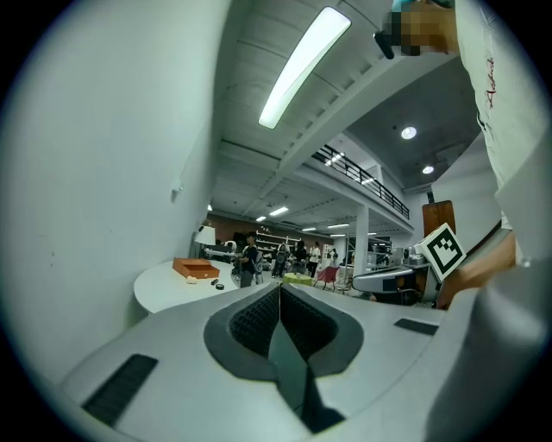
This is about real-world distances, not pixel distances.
### how far between point x=247, y=161 and point x=370, y=203
Use a full sentence.
The actual distance between point x=247, y=161 and point x=370, y=203 is close to 343 centimeters.

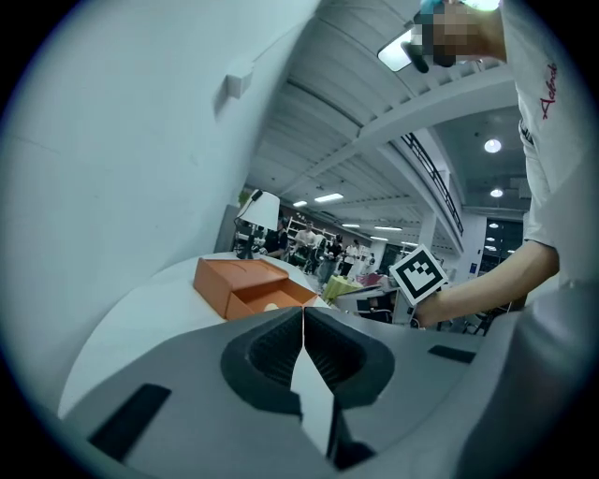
### how far between point x=255, y=268 and point x=401, y=140
Use a full sentence.
The actual distance between point x=255, y=268 and point x=401, y=140 is close to 259 centimeters.

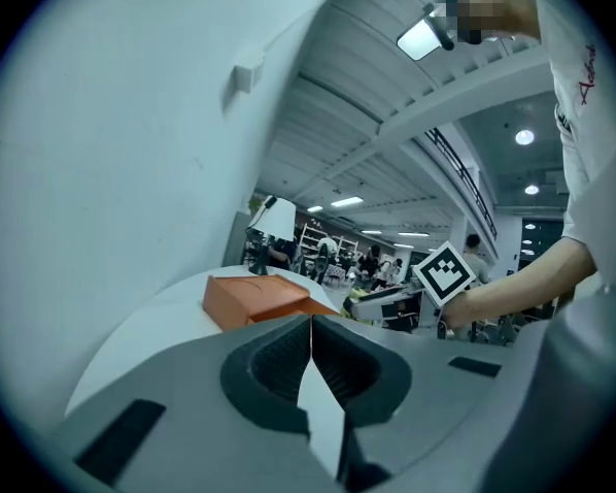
### how far between point x=426, y=113 and point x=428, y=159
Use a full sentence.
The actual distance between point x=426, y=113 and point x=428, y=159 is close to 101 centimeters.

